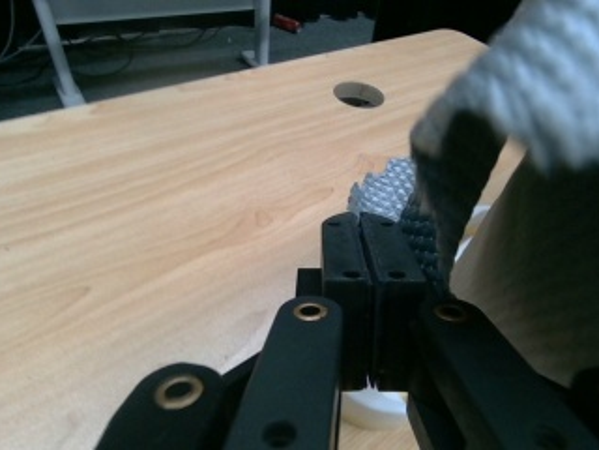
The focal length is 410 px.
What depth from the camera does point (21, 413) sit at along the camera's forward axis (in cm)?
17.3

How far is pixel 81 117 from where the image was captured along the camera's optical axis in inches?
12.52

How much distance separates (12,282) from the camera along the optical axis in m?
0.215

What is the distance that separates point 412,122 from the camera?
1.199ft

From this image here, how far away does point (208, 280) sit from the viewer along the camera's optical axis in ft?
0.746

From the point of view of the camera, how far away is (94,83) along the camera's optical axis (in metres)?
1.507

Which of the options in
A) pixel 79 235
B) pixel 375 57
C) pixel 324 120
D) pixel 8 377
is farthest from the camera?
pixel 375 57

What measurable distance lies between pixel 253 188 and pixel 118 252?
0.310 feet

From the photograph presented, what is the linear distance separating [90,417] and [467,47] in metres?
0.543

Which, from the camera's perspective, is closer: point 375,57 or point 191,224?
point 191,224

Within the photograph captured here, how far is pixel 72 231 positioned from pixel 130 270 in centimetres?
4.7

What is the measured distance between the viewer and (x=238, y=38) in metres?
1.897

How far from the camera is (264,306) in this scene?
0.720ft

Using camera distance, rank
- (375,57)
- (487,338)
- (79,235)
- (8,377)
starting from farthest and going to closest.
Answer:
(375,57) → (79,235) → (8,377) → (487,338)

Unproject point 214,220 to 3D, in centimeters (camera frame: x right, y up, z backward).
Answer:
(-5.3, 0.3, -25.9)

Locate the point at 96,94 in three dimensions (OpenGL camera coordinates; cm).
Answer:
(-71.6, 46.0, -146.0)

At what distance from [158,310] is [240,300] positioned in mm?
42

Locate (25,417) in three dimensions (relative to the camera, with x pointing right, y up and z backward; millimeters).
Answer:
(-114, -80, -172)

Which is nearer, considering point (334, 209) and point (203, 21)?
point (334, 209)

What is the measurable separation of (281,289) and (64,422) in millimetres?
114

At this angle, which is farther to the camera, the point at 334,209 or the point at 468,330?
the point at 334,209

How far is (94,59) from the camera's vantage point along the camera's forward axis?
5.316 feet

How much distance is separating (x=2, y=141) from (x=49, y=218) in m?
0.090
